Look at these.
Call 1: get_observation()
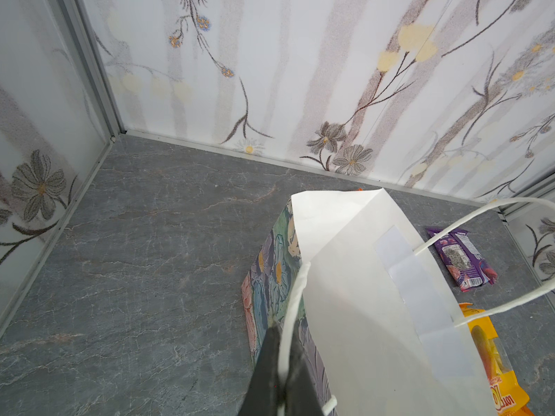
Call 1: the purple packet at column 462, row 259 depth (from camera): 54.9 centimetres
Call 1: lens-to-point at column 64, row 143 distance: 41.5 centimetres
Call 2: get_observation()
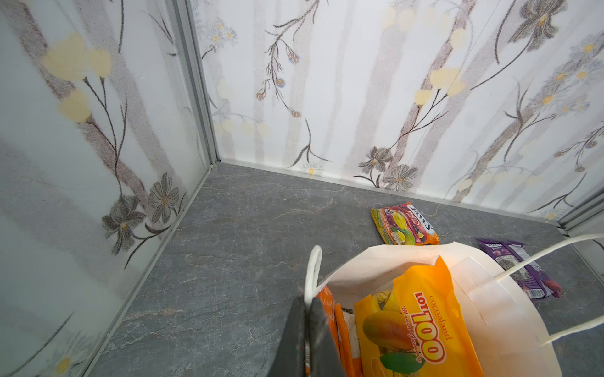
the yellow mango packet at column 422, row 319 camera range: 24.2 centimetres
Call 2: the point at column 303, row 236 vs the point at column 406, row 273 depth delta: 23.7 centimetres
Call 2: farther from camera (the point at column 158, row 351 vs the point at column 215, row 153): the point at column 215, row 153
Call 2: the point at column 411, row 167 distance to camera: 62.5 centimetres
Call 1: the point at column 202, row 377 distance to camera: 33.2 centimetres
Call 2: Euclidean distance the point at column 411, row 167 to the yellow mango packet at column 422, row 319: 46.5 centimetres
